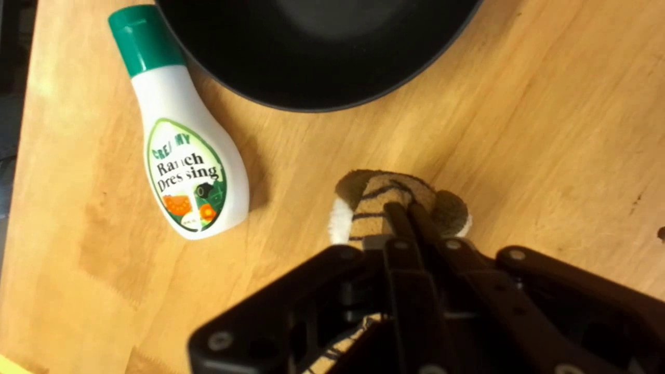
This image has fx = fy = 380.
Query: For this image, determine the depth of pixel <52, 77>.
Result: About 29.3 cm from the camera.
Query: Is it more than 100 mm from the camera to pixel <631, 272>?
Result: yes
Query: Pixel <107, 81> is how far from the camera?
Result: The depth is 28.3 cm.
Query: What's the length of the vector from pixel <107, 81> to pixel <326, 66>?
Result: About 17.3 cm.
